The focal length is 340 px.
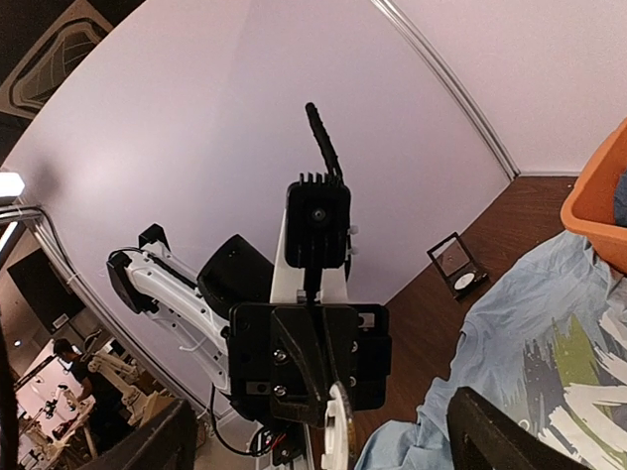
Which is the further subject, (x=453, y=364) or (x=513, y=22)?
(x=513, y=22)

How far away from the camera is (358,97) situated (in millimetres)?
713

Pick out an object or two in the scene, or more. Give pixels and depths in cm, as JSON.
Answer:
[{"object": "small black square case", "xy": [456, 263], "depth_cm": 62.7}, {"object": "brooch", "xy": [337, 433], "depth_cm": 10.3}]

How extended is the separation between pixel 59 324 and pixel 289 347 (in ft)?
2.97

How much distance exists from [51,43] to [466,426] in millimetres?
2493

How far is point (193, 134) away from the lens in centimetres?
68.5

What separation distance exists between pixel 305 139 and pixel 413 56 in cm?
34.5

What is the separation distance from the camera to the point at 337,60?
0.70 meters

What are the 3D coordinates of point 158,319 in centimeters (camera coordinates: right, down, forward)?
(-22.6, 12.4, 44.6)

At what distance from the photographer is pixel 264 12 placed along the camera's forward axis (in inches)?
26.08

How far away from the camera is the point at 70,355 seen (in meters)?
2.90

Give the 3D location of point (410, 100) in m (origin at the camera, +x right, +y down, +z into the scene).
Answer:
(0.227, -0.315, 0.727)

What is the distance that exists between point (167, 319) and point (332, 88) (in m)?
0.58

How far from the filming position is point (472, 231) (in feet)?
2.25

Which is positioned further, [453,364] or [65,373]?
[65,373]

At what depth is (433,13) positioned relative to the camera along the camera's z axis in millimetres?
599

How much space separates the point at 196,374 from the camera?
0.76 m

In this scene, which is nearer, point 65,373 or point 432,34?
point 432,34
